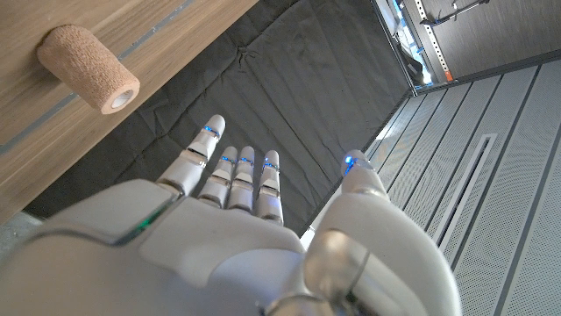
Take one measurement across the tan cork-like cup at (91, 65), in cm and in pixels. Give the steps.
Actual size ~ 6.0 cm
Endpoints: (71, 88), (107, 48)
Size in pixels = sqrt((107 - 71)**2 + (88 - 48)**2) = 54 px
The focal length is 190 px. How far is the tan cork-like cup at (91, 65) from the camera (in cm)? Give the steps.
Depth = focal length * actual size / size in pixels = 190 * 6.0 / 54 = 21.1 cm
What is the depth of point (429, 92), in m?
2.199
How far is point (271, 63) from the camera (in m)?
0.819
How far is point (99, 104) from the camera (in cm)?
23.2
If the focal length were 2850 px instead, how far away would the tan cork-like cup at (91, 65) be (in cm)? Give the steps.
Depth = focal length * actual size / size in pixels = 2850 * 6.0 / 54 = 316.7 cm
